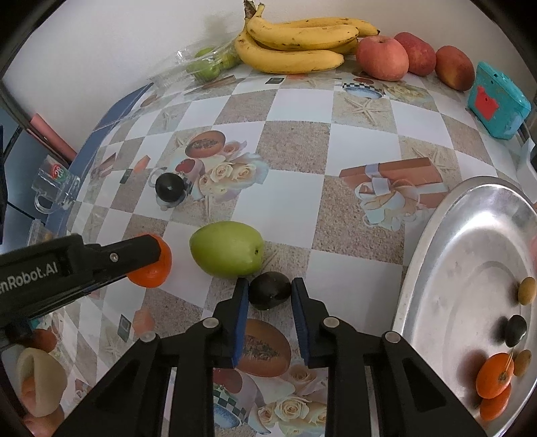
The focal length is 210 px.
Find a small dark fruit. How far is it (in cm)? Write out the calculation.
Pixel: (269, 294)
Edge pixels: (261, 274), (277, 306)
Apparent span = sqrt((277 - 261)^2 + (306 - 274)^2) = 36 px
Real span ≈ 2.1 cm
Distance = focal length * real span / apparent span = 210 * 2.1 / 36 = 12.2 cm
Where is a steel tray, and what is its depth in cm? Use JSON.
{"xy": [436, 268], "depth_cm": 10.4}
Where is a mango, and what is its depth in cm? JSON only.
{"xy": [226, 249], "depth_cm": 11.6}
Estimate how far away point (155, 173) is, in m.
0.213
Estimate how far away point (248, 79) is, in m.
0.238
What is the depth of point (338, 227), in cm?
13.8
